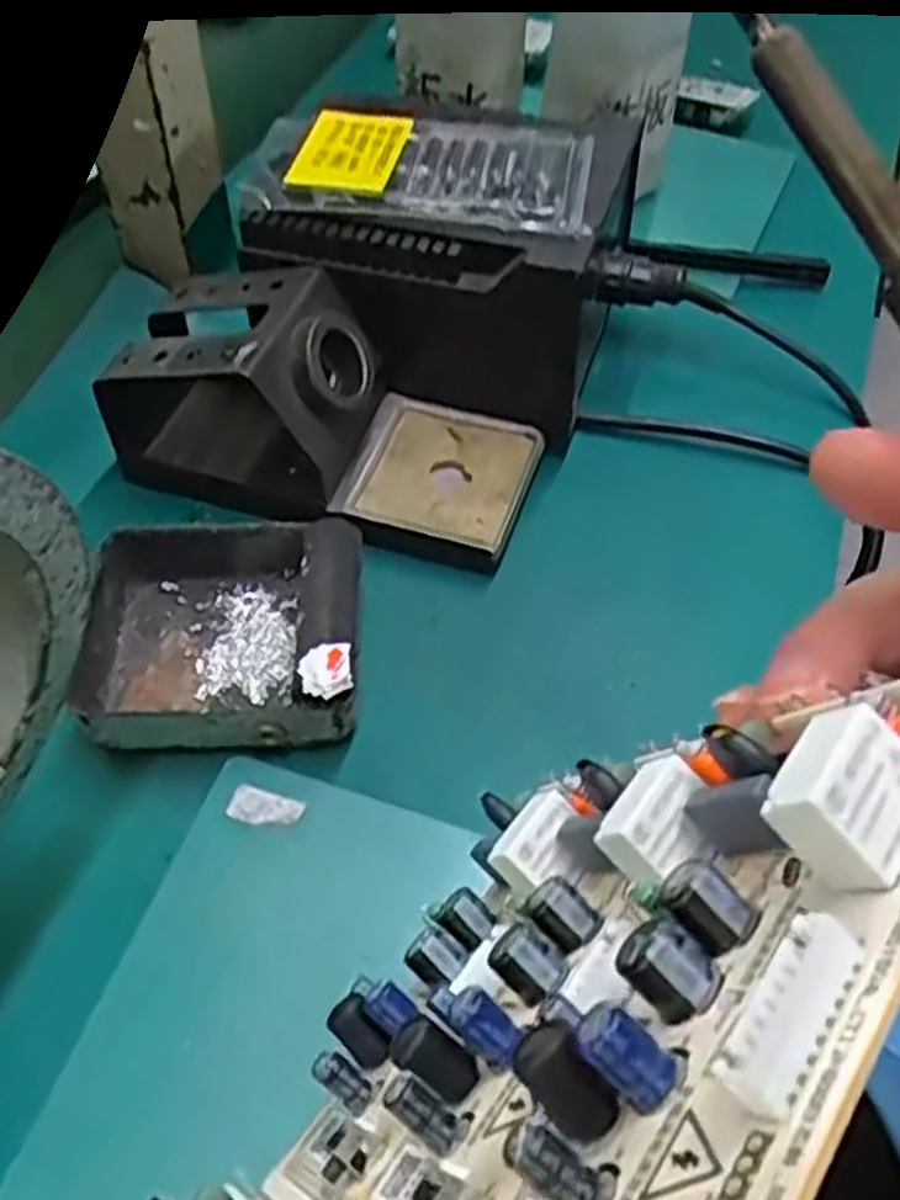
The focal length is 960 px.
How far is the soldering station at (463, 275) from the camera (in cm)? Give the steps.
Opposite edges: (238, 234), (629, 234)
Physical span ≈ 16.6 cm
Apparent span = 629 − 238 = 391 px
Depth = focal length × physical span ÷ apparent span = 960 × 16.6 ÷ 391 = 40.8 cm
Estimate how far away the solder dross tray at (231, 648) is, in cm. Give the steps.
Opposite edges: (83, 635), (359, 634)
Physical span ≈ 9.4 cm
Apparent span = √((359 − 83)² + (635 − 634)²) = 276 px
Depth = focal length × physical span ÷ apparent span = 960 × 9.4 ÷ 276 = 32.7 cm
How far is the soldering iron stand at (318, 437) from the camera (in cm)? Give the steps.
Opposite edges: (120, 351), (542, 455)
Physical span ≈ 17.0 cm
Apparent span = √((542 − 120)² + (455 − 351)²) = 435 px
Depth = focal length × physical span ÷ apparent span = 960 × 17.0 ÷ 435 = 37.5 cm
